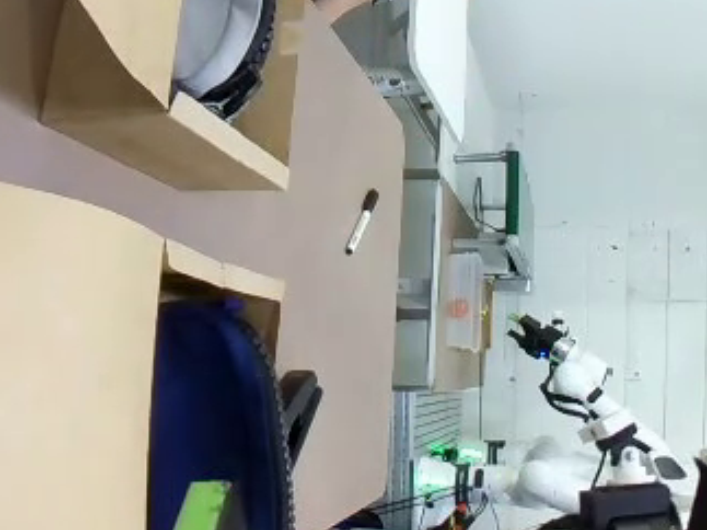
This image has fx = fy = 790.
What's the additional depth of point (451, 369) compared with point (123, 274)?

200.8 centimetres

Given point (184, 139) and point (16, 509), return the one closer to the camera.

point (16, 509)

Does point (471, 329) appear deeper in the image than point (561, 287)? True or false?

false

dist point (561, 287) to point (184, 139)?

310.2 centimetres

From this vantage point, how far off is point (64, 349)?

33.1 centimetres

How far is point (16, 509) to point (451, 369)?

214.7 centimetres

